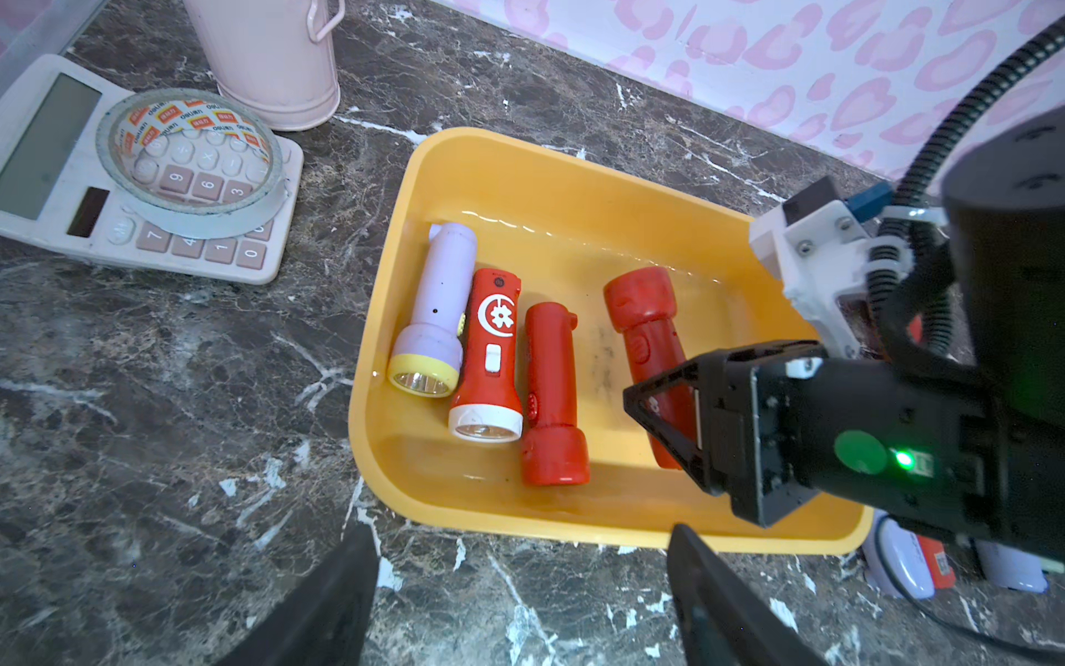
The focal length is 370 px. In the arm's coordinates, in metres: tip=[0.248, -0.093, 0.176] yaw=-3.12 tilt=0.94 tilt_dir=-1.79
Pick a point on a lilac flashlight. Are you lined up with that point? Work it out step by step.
Lilac flashlight: pixel (435, 312)
Where the gripper would land if it went straight down: (459, 529)
Offset right in the picture ≈ -0.018 m
Offset up in the picture ≈ 0.120 m
Picture right, in the arm's axes = (cos(yaw), sin(yaw)) = (cos(-3.12), sin(-3.12)) = (-1.000, -0.022)
Picture up, in the arm's axes = (-sin(yaw), cos(yaw)) = (0.022, -1.000)
Move = offset right · picture right + offset up · picture up = -0.018 · (-1.000, -0.022) + 0.120 · (0.022, -1.000) = (0.021, -0.120) m
New position = tip + move = (0.248, -0.093) + (0.021, -0.120) = (0.269, -0.213) m
Length of the move = √(0.021² + (-0.120)²) = 0.122 m
Lined up (within 0.02 m)? 0.122 ≥ 0.02, so no
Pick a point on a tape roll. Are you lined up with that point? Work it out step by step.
Tape roll: pixel (189, 155)
Where the gripper would land if it went straight down: (459, 529)
Offset right in the picture ≈ -0.192 m
Offset up in the picture ≈ 0.216 m
Picture right, in the arm's axes = (cos(yaw), sin(yaw)) = (cos(-3.12), sin(-3.12)) = (-1.000, -0.022)
Picture up, in the arm's axes = (-sin(yaw), cos(yaw)) = (0.022, -1.000)
Move = offset right · picture right + offset up · picture up = -0.192 · (-1.000, -0.022) + 0.216 · (0.022, -1.000) = (0.197, -0.212) m
New position = tip + move = (0.248, -0.093) + (0.197, -0.212) = (0.445, -0.305) m
Length of the move = √(0.197² + (-0.212)²) = 0.289 m
Lined up (within 0.02 m)? 0.289 ≥ 0.02, so no
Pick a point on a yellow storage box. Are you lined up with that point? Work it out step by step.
Yellow storage box: pixel (518, 190)
Where the gripper would land if it went straight down: (459, 529)
Offset right in the picture ≈ 0.038 m
Offset up in the picture ≈ 0.234 m
Picture right, in the arm's axes = (cos(yaw), sin(yaw)) = (cos(-3.12), sin(-3.12)) = (-1.000, -0.022)
Picture up, in the arm's axes = (-sin(yaw), cos(yaw)) = (0.022, -1.000)
Move = offset right · picture right + offset up · picture up = 0.038 · (-1.000, -0.022) + 0.234 · (0.022, -1.000) = (-0.033, -0.235) m
New position = tip + move = (0.248, -0.093) + (-0.033, -0.235) = (0.215, -0.328) m
Length of the move = √((-0.033)² + (-0.235)²) = 0.237 m
Lined up (within 0.02 m)? 0.237 ≥ 0.02, so no
